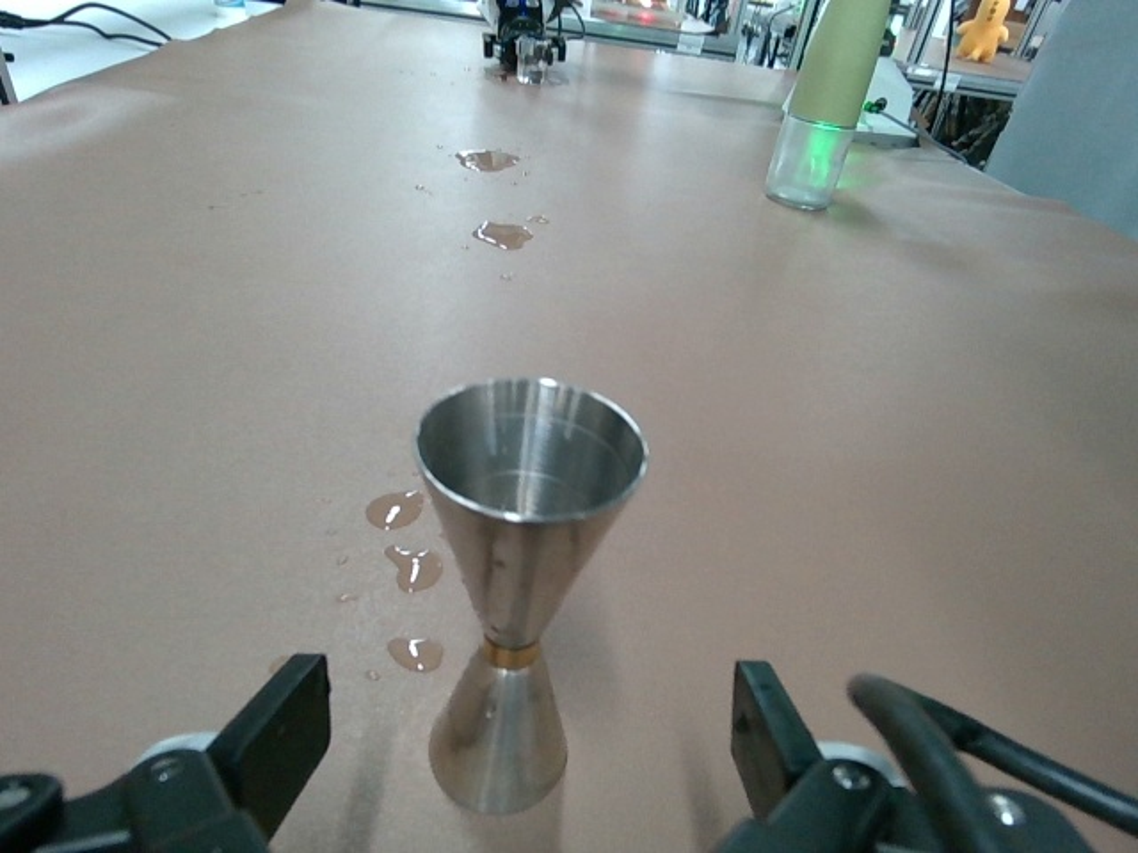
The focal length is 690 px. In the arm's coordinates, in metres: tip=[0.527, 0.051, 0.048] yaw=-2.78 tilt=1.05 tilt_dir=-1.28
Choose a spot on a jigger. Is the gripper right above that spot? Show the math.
Jigger: pixel (518, 587)
Going straight down, the gripper lands at: (531, 694)
Error right in the picture ≈ -0.005 m
Error up in the picture ≈ 0.000 m
Picture right, in the arm's axes = (cos(yaw), sin(yaw)) = (cos(-2.78), sin(-2.78)) = (-0.935, -0.354)
Picture up, in the arm's axes = (-sin(yaw), cos(yaw)) = (0.354, -0.935)
Move = error right · picture right + error up · picture up = -0.005 · (-0.935, -0.354) + 0.000 · (0.354, -0.935) = (0.005, 0.002) m
New position = tip + move = (0.527, 0.051) + (0.005, 0.002) = (0.532, 0.053) m
Distance to move = √(0.005² + 0.002²) = 0.005 m
Lined up (within 0.02 m)? 0.005 < 0.02, so yes
